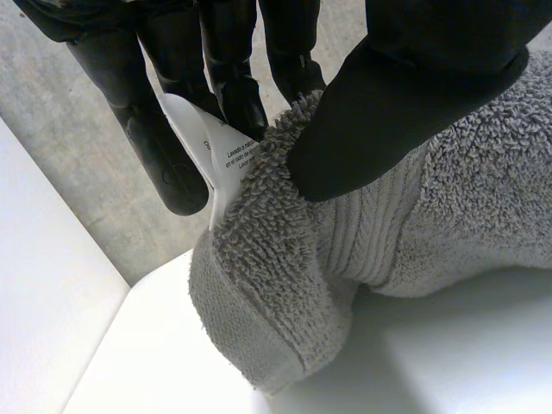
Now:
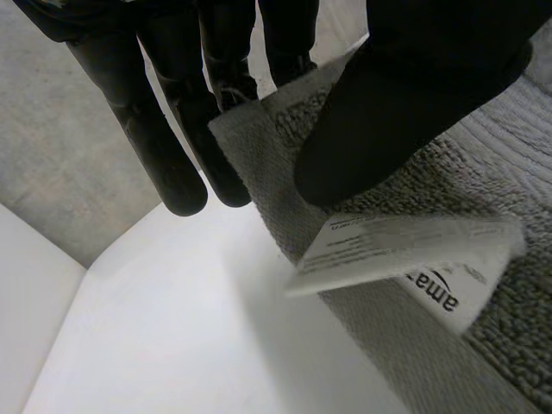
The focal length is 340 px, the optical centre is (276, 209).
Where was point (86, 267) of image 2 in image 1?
[131, 286]
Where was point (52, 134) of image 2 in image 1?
[130, 177]
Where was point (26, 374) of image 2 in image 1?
[80, 363]
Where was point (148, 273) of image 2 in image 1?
[183, 304]
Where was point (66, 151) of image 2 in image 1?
[138, 191]
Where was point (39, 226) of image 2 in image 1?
[102, 245]
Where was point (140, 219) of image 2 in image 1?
[181, 254]
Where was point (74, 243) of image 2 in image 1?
[125, 264]
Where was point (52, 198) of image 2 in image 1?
[118, 225]
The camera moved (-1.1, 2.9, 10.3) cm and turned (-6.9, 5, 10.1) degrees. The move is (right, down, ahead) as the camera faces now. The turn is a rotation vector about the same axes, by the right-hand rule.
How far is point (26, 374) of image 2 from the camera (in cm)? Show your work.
Same point in image 1: (80, 363)
Lens distortion: small
With the camera's turn undone = (80, 363) rotated by (6.9, -5, -10.1) degrees = (77, 356)
Parallax in x = 77 - 26 = 51 px
Pixels from centre = 77 - 276 = -199 px
Depth = (focal length * move right - pixels from centre * move ahead) / parallax = (340 * (-1.1) - (-199) * 10.3) / 51 = (-374 - (-2049.7)) / 51 = 1675.7 / 51 = 32.9 cm
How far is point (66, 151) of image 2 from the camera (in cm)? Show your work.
Same point in image 1: (138, 191)
Lens distortion: small
With the camera's turn undone = (138, 191) rotated by (6.9, -5, -10.1) degrees = (96, 177)
Parallax in x = 96 - 66 = 30 px
Pixels from centre = 96 - 276 = -180 px
Depth = (focal length * move right - pixels from centre * move ahead) / parallax = (340 * (-1.1) - (-180) * 10.3) / 30 = (-374 - (-1854)) / 30 = 1480 / 30 = 49.3 cm
